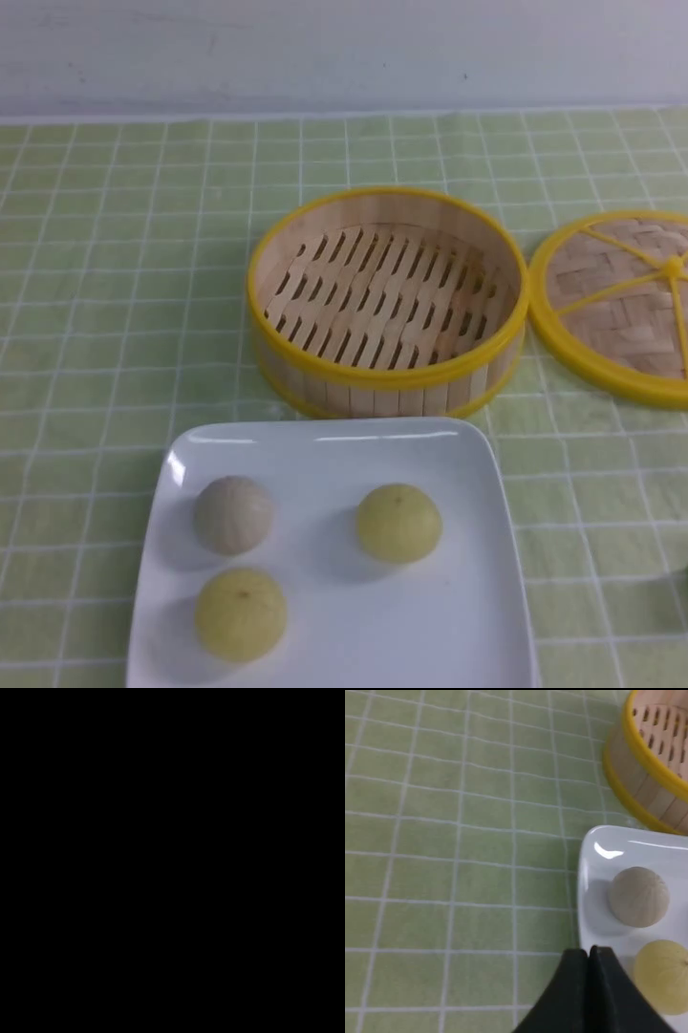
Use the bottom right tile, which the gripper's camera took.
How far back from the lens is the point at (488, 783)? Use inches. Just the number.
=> 16.9
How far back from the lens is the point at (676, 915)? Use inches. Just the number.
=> 14.6
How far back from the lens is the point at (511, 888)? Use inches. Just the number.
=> 14.3
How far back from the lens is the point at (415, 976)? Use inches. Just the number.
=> 11.9
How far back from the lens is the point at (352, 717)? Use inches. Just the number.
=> 17.6
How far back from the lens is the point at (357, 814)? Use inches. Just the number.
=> 14.8
